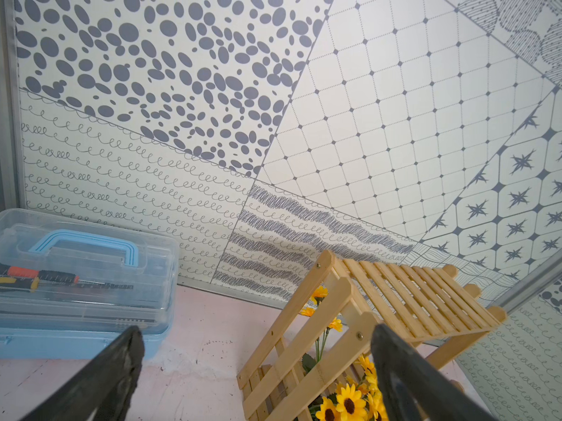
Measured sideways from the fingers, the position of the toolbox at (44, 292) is 280 mm to the left.
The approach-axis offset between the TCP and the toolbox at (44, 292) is 166 mm.
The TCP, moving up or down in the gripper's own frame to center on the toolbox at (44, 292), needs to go 148 mm down.
